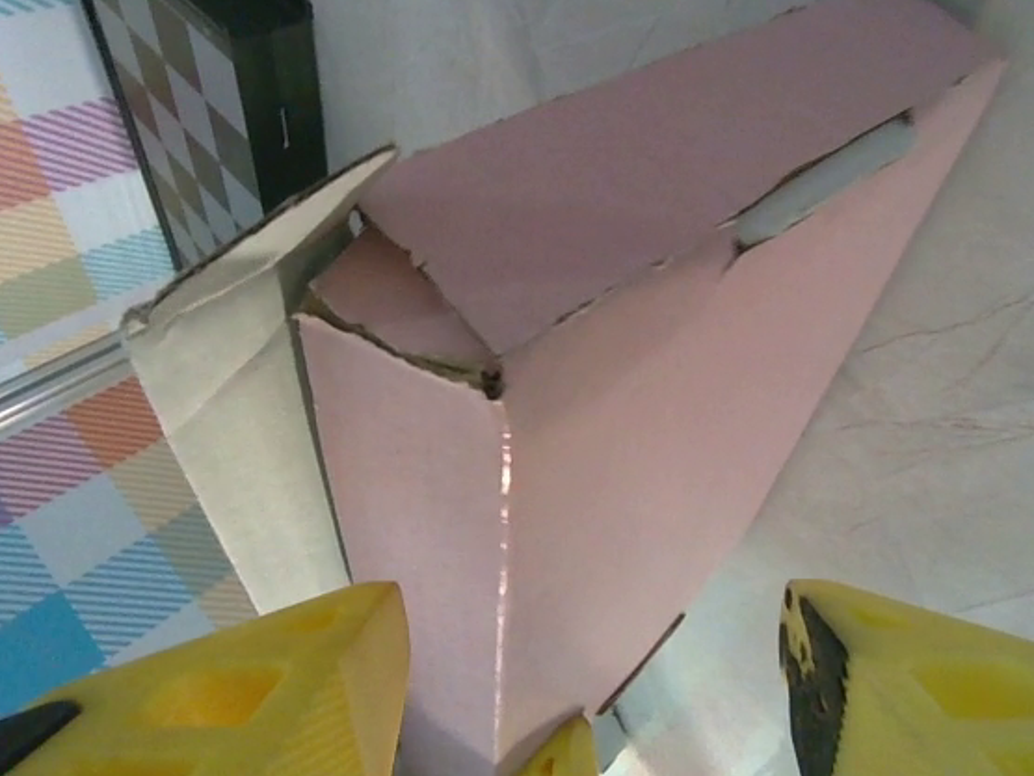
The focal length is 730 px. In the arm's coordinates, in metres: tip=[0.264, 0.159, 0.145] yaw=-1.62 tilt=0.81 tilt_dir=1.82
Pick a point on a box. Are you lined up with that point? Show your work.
Box: at (577, 339)
Going straight down, the gripper lands at: (999, 233)
Error right in the picture ≈ -0.012 m
Error up in the picture ≈ 0.033 m, after correcting for the viewing angle (in raw pixels, the point is below the landing spot)
Picture right, in the arm's axes = (cos(yaw), sin(yaw)) = (cos(-1.62), sin(-1.62)) = (-0.049, -0.999)
Picture up, in the arm's axes = (-sin(yaw), cos(yaw)) = (0.999, -0.049)
Move = error right × picture right + error up × picture up = -0.012 × (-0.049, -0.999) + 0.033 × (0.999, -0.049) = (0.034, 0.010) m
Target = tip + move = (0.264, 0.159) + (0.034, 0.010) = (0.298, 0.169) m
Distance to move = √(0.034² + 0.010²) = 0.035 m
Lined up (within 0.02 m)? 0.035 ≥ 0.02, so no
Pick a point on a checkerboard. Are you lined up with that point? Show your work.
Checkerboard: at (175, 71)
Going straight down, the gripper lands at: (999, 233)
Error right in the picture ≈ -0.380 m
Error up in the picture ≈ -0.033 m, after correcting for the viewing angle (in raw pixels, the point is above the landing spot)
Picture right, in the arm's axes = (cos(yaw), sin(yaw)) = (cos(-1.62), sin(-1.62)) = (-0.049, -0.999)
Picture up, in the arm's axes = (-sin(yaw), cos(yaw)) = (0.999, -0.049)
Move = error right × picture right + error up × picture up = -0.380 × (-0.049, -0.999) + (-0.033) × (0.999, -0.049) = (-0.014, 0.381) m
Target = tip + move = (0.264, 0.159) + (-0.014, 0.381) = (0.250, 0.540) m
Distance to move = √((-0.014)² + 0.381²) = 0.381 m
Lined up (within 0.02 m)? 0.381 ≥ 0.02, so no
